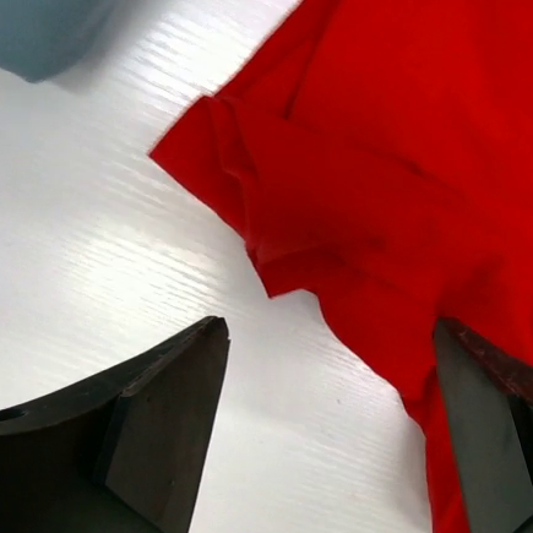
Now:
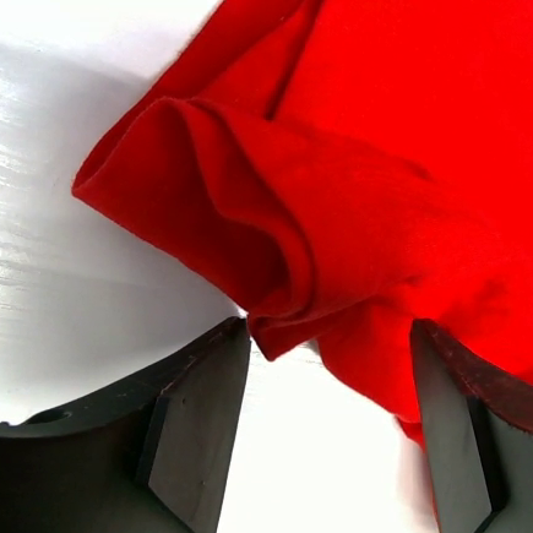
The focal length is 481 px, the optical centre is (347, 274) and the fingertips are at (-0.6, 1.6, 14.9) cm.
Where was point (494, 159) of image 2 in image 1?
[490, 165]
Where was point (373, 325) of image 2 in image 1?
[365, 297]
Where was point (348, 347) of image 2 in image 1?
[343, 313]
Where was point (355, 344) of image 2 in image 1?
[350, 312]
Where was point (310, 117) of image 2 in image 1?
[317, 114]
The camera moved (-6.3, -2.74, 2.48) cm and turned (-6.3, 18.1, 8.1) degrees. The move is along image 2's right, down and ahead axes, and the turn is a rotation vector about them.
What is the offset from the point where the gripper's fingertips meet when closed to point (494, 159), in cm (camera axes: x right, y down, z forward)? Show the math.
Same point in image 1: (490, 165)
Lens distortion: small
With the camera's turn undone = (490, 165) rotated by (6.3, -18.1, -8.1) degrees = (316, 104)
Disparity in x = 316 - 494 = -178 px
Pixels from centre = 316 - 347 = -31 px
Depth = (focal length * move right - pixels from centre * move ahead) / disparity = (481 * (-6.3) - (-31) * 2.48) / (-178) = (-3030.3 - (-76.88)) / (-178) = -2953.42 / (-178) = 16.6 cm
Right of the camera = (x - centre x) * depth / focal length = (494 - 347) * 16.6 / 481 = 5.1 cm
Down from the camera = (y - centre y) * depth / focal length = (159 - 274) * 16.6 / 481 = -4.0 cm
From the fingertips = (right, down, depth) - fingertips = (5.1, -4.0, 16.6) - (-0.6, 1.6, 14.9) = (5.7, -5.6, 1.7) cm
Is that point where the fingertips would close? no
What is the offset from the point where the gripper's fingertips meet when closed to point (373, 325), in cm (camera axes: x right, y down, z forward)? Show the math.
Same point in image 1: (365, 297)
Lens distortion: small
With the camera's turn undone = (365, 297) rotated by (6.3, -18.1, -8.1) degrees = (209, 252)
Disparity in x = 209 - 373 = -164 px
Pixels from centre = 209 - 347 = -138 px
Depth = (focal length * move right - pixels from centre * move ahead) / disparity = (481 * (-6.3) - (-138) * 2.48) / (-164) = (-3030.3 - (-342.24)) / (-164) = -2688.06 / (-164) = 16.4 cm
Right of the camera = (x - centre x) * depth / focal length = (373 - 347) * 16.4 / 481 = 0.9 cm
Down from the camera = (y - centre y) * depth / focal length = (325 - 274) * 16.4 / 481 = 1.7 cm
From the fingertips = (right, down, depth) - fingertips = (0.9, 1.7, 16.4) - (-0.6, 1.6, 14.9) = (1.5, 0.1, 1.5) cm
Is that point where the fingertips would close? maybe
